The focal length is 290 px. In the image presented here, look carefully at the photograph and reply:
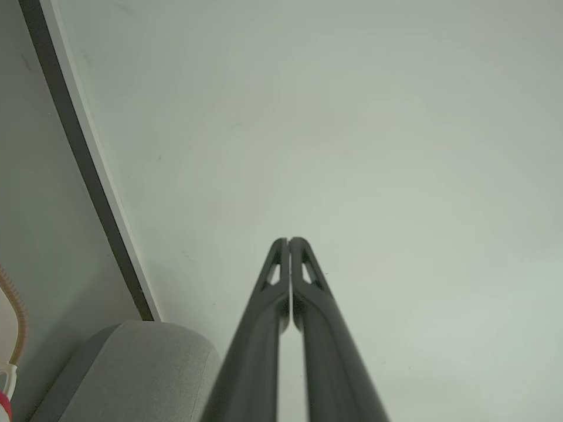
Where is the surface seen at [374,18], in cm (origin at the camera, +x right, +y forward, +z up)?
(16.5, 51.1, 34.1)

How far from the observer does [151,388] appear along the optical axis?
1.741ft

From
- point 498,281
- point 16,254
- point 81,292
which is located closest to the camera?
point 16,254

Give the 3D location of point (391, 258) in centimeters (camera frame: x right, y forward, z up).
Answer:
(30.2, 77.6, -13.0)

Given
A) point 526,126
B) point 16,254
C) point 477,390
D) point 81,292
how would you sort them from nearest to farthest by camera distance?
point 16,254
point 526,126
point 81,292
point 477,390

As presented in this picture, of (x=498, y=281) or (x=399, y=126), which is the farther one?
(x=498, y=281)

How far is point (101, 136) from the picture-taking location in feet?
2.110

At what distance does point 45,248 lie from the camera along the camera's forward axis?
58.2 centimetres

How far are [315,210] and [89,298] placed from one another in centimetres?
61.4

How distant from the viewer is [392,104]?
1.908 ft

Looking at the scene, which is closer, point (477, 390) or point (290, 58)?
point (290, 58)

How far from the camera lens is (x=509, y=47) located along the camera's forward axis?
520 mm

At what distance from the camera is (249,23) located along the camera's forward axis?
1.714 ft

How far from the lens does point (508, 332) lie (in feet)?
2.929

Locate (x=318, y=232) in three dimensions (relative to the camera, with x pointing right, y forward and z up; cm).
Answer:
(9.8, 74.5, -5.7)

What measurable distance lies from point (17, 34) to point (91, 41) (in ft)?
0.413

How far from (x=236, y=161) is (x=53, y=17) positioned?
16.64 inches

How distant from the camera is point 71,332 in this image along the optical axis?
2.116ft

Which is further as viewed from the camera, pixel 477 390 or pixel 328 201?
pixel 477 390

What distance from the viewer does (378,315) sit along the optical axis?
887 mm

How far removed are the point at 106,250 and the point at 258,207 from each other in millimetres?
443

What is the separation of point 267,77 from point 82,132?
1.386 feet

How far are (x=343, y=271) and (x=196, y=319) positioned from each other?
0.518 metres
